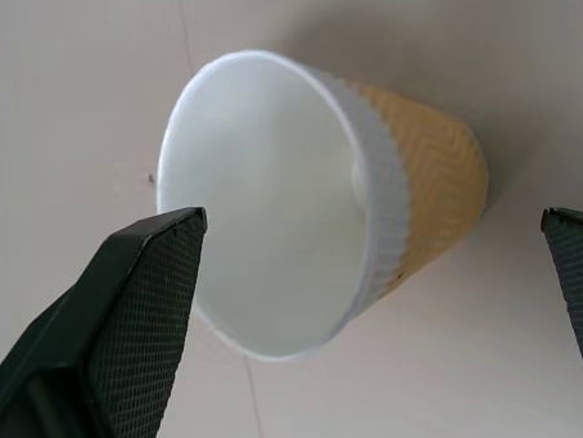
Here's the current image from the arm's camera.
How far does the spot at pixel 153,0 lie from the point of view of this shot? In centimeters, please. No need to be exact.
27 cm

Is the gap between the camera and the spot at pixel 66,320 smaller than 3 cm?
No

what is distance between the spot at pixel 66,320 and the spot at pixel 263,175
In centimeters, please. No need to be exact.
10 cm

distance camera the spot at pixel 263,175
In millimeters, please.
160 mm

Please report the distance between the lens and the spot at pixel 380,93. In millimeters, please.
127 mm

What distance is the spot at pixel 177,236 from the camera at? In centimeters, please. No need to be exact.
9 cm

